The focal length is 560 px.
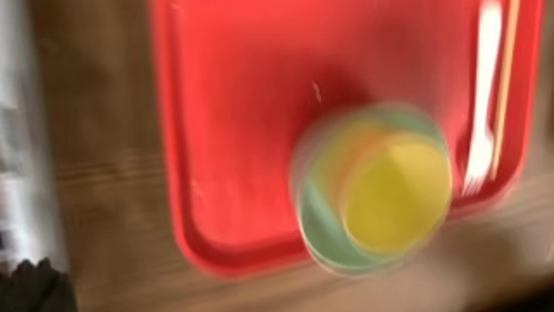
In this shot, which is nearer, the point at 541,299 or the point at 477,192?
the point at 477,192

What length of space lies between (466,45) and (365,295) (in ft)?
0.718

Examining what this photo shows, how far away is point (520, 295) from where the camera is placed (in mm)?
545

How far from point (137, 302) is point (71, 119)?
133 millimetres

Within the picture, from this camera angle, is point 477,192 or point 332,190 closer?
point 332,190

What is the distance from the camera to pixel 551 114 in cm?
47.8

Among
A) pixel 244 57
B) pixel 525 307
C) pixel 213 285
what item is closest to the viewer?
pixel 244 57

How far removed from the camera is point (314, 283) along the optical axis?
44.4 cm

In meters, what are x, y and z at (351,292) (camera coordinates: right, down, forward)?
(0.061, 0.109, 0.461)

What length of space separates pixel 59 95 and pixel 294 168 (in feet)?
0.493

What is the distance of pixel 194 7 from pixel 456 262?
32.1 centimetres

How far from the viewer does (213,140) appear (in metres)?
0.371

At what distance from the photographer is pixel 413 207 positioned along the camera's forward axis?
335mm

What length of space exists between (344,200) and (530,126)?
0.807 feet

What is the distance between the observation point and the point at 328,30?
372 mm

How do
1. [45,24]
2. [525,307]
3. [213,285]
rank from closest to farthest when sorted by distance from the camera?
[45,24]
[213,285]
[525,307]

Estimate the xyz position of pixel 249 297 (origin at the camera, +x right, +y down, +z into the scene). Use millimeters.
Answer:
(-18, 102, 426)

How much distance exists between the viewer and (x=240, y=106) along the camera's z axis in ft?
1.211

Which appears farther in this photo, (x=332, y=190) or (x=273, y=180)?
(x=273, y=180)

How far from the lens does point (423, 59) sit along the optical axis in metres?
0.406

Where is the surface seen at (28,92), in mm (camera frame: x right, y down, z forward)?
(-135, -36, 324)

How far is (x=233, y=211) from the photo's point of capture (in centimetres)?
39.6

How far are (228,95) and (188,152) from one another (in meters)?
0.044
